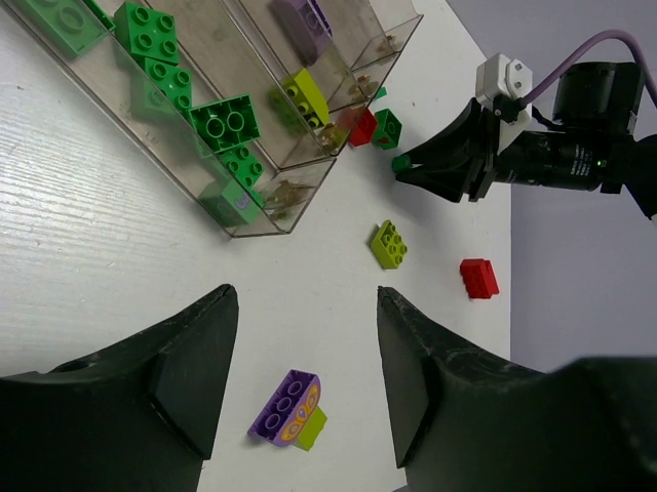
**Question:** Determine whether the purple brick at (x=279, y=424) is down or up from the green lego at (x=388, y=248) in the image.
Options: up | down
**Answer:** down

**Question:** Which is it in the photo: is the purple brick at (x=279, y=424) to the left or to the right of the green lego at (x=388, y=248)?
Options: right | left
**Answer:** left

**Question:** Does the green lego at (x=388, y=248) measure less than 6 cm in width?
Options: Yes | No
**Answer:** Yes

